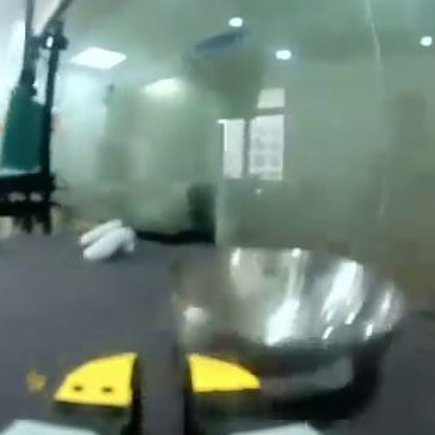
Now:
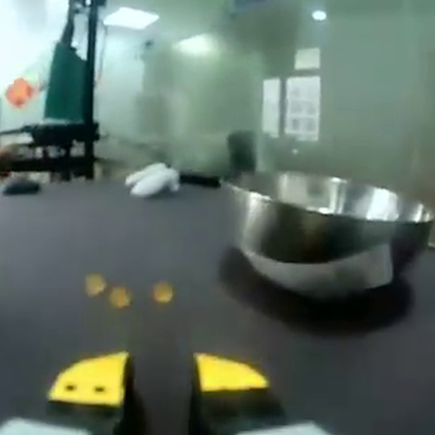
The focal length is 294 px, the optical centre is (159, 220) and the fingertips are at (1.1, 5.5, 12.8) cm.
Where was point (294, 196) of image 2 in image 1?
[248, 276]
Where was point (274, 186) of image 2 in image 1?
[227, 265]
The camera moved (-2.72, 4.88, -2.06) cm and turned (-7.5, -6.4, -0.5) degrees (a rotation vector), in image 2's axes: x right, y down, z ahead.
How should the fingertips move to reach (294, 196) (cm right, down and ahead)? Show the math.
In image 1: (248, 276)
Lens distortion: too large to triangulate
Depth: about 30.1 cm
Right of the camera: about 14.9 cm
Down from the camera: about -2.7 cm
Offset = (right, down, depth) - fingertips = (14.9, -2.7, 30.1) - (1.1, 5.5, 12.8) = (13.8, -8.2, 17.3) cm
If I closed now, would that point be between the fingertips? no
